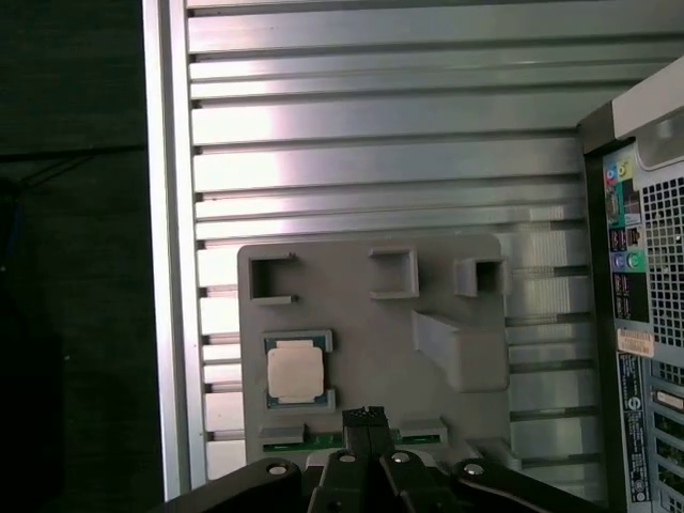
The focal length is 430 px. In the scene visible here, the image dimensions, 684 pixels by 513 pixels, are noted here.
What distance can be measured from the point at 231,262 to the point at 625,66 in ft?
1.249

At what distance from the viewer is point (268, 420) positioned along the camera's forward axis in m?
0.344

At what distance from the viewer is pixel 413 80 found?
0.362 meters

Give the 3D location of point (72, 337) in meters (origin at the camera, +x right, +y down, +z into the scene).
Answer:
(-0.752, 0.214, 1.179)

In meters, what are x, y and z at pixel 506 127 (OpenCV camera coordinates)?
(0.142, -0.114, 0.362)

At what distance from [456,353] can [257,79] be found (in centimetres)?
28.2

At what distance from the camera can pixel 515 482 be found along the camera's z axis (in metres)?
0.100

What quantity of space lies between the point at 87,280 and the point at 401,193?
44.64 inches

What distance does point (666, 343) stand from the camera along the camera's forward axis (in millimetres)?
289

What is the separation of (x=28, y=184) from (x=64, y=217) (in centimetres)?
13.4

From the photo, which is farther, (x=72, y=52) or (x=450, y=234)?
(x=72, y=52)

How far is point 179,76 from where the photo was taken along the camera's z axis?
35.9cm

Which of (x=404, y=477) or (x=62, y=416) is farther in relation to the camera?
(x=62, y=416)

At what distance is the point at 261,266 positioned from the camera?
13.27 inches

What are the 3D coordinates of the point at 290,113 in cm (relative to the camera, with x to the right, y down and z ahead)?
(-4.2, -12.5, 36.0)

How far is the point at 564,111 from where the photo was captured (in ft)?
1.191

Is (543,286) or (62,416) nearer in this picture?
(543,286)

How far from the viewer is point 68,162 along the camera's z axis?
42.38 inches

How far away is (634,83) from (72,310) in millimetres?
1333

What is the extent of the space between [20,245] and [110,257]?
0.850 feet

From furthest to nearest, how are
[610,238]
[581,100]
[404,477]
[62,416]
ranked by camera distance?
[62,416] > [581,100] > [610,238] > [404,477]

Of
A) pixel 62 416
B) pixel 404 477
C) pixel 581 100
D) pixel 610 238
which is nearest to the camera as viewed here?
pixel 404 477

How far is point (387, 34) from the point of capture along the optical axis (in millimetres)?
363
